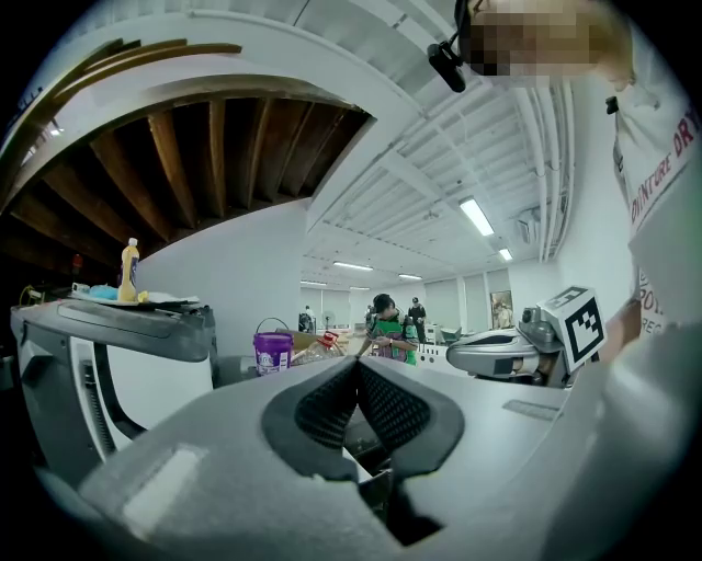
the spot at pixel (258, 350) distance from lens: 2 ft
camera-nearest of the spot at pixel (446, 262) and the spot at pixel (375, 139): the spot at pixel (375, 139)
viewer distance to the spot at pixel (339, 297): 18 ft
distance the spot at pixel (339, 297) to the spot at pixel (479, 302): 15 ft
